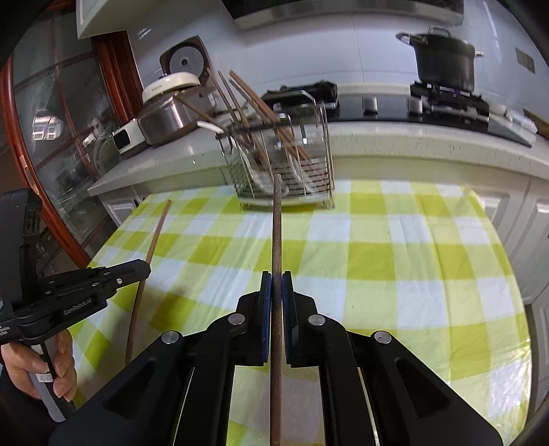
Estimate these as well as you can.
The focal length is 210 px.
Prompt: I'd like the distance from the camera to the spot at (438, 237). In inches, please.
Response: It's 8.8 in away.

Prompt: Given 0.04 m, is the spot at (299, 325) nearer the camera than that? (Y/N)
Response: N

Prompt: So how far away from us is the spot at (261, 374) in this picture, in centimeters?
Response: Estimated at 16.0 cm.

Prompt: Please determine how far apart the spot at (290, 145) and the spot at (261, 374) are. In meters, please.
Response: ~0.262 m

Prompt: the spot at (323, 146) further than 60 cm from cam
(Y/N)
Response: N

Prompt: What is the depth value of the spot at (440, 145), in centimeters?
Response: Estimated at 24.8 cm.

